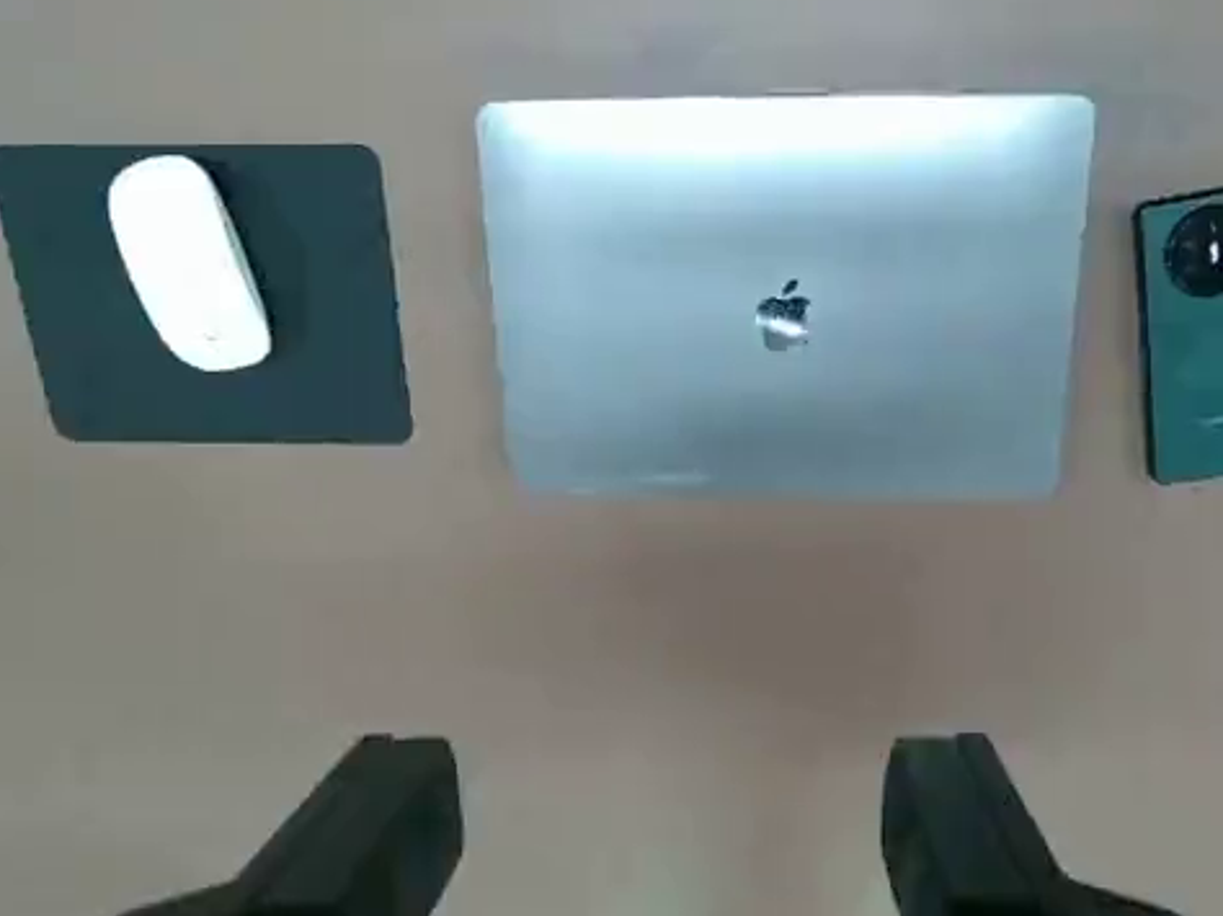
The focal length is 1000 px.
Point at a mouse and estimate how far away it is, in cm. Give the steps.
Position in the image: (187, 267)
Endpoints: (146, 158), (226, 370)
Span in pixels = sqrt((226 - 146)**2 + (370 - 158)**2) = 227 px
Physical span ~ 11.3 cm
Distance = focal length * physical span / span in pixels = 1000 * 11.3 / 227 = 49.8 cm
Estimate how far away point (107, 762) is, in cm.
65.2
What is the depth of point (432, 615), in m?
0.606
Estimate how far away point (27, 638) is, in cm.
62.1
